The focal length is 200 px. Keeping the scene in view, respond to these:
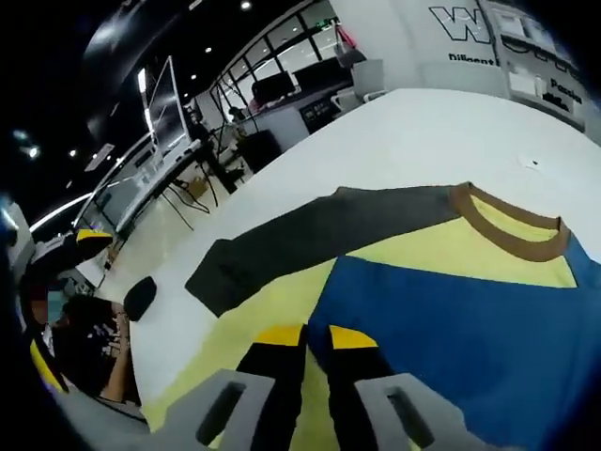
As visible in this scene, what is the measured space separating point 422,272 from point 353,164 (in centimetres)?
19.6

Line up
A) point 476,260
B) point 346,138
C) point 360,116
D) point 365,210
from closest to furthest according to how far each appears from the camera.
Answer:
point 476,260
point 365,210
point 346,138
point 360,116

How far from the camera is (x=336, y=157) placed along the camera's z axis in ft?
1.01

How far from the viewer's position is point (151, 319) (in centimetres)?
20.5

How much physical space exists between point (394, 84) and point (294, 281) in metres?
1.96

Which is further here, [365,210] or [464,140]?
[464,140]

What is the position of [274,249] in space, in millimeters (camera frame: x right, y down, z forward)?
(-37, 15, 198)

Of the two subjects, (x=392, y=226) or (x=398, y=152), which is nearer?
(x=392, y=226)

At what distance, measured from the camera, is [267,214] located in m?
0.26

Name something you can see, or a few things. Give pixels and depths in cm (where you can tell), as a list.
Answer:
- grey sleeve [309, 240]: 18.9 cm
- blue sleeve [586, 272]
- collar [513, 231]

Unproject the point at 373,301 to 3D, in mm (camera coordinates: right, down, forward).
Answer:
(42, 44, 124)

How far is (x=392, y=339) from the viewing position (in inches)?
3.96

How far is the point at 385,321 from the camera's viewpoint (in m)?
0.11

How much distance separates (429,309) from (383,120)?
418 mm

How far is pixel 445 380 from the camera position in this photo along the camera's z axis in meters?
0.07

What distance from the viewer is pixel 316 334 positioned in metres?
0.12

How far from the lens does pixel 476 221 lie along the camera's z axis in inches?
5.00

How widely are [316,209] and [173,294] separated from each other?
23.2 centimetres
